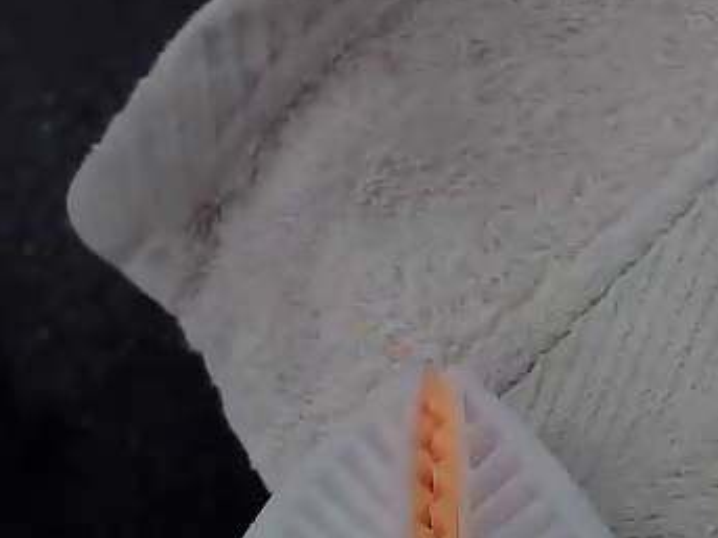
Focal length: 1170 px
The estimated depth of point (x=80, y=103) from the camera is 305 mm.
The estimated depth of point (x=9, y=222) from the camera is 301 mm.
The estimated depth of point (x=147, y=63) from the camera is 290 mm.
